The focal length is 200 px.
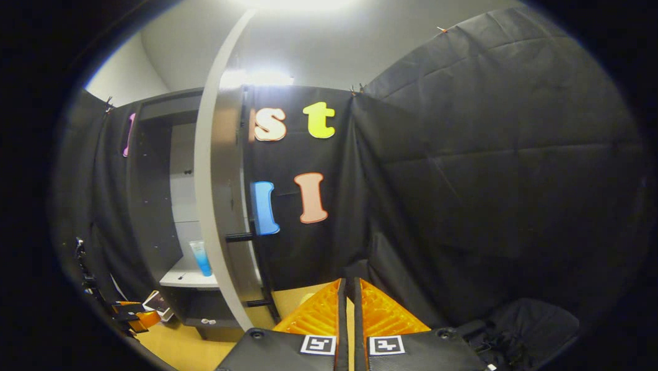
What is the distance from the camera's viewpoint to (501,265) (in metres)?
0.429

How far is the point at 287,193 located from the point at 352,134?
24.21 inches

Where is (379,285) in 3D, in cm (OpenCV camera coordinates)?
(30.2, 70.6, 105.7)

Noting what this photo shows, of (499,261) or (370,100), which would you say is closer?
(499,261)

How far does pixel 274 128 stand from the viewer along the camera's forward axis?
1.103m

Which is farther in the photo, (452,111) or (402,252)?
(402,252)

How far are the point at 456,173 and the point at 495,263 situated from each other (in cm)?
40.4

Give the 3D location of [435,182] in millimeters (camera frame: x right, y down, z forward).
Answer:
(413, -20, 690)

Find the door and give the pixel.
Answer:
(210, 205)

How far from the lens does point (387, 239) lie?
3.515 ft

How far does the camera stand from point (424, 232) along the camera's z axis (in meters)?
0.779

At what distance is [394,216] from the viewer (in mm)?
967

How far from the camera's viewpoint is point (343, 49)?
153.4 centimetres

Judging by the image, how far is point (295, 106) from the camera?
46.61 inches

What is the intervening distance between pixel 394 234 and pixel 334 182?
0.504 metres

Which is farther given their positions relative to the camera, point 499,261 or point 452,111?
point 452,111

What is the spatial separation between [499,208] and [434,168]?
312 millimetres

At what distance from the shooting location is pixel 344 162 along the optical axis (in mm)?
1246

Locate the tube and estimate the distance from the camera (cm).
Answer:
(201, 258), 59.1 cm
